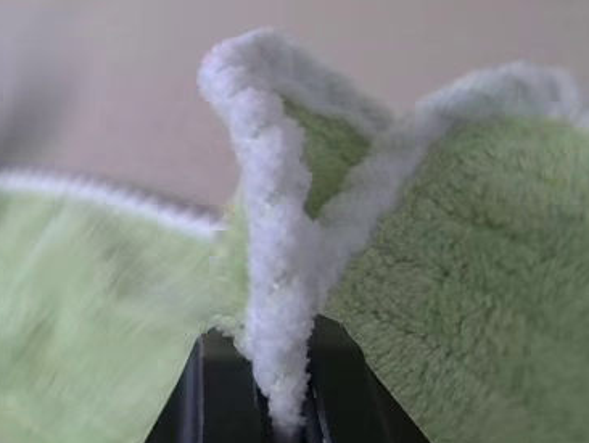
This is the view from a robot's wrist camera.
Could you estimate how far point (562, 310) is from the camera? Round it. Estimated at 0.12 meters.
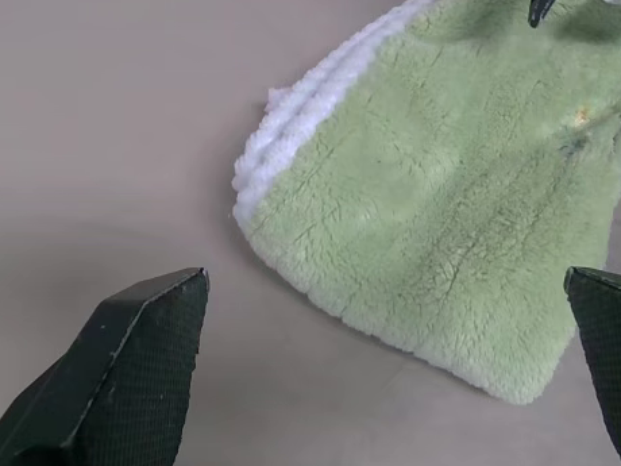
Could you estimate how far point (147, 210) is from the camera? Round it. Estimated at 0.20 meters.
